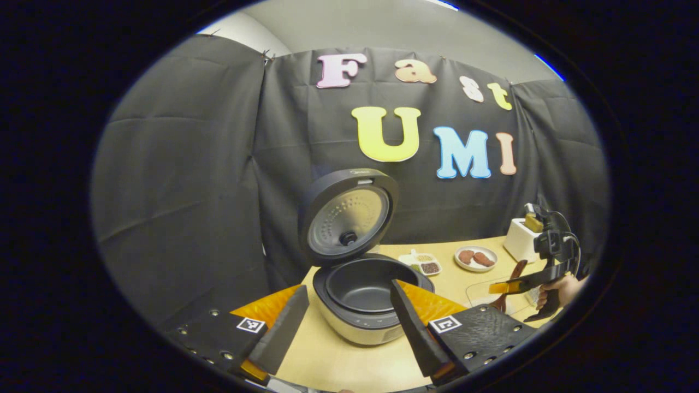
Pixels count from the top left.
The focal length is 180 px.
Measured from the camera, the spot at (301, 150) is 83.5 centimeters away.
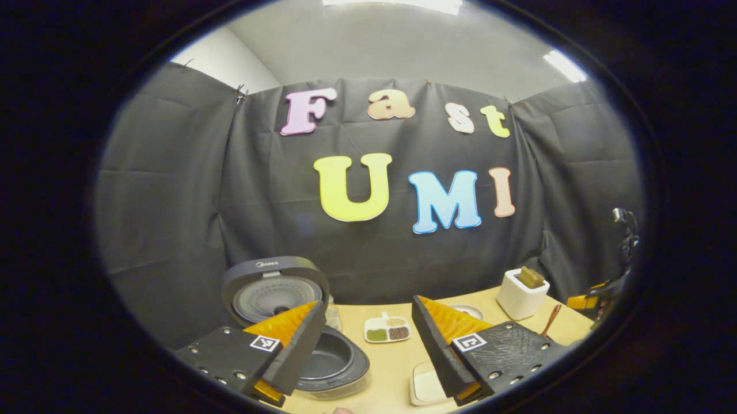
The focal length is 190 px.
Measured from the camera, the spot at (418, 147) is 82.1 centimeters away.
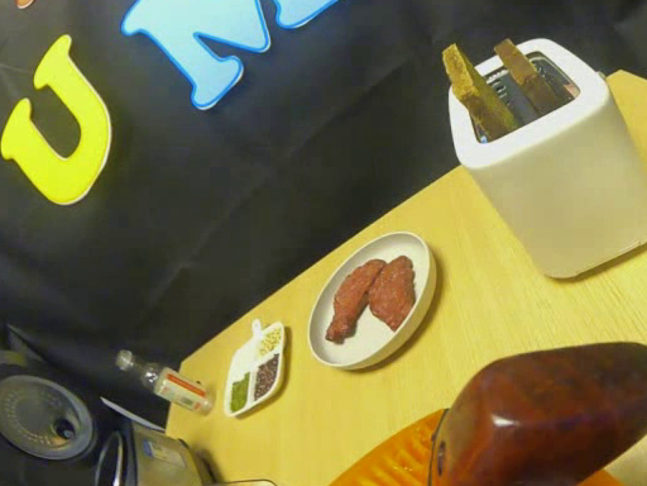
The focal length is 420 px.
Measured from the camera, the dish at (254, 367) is 62.2 centimeters away.
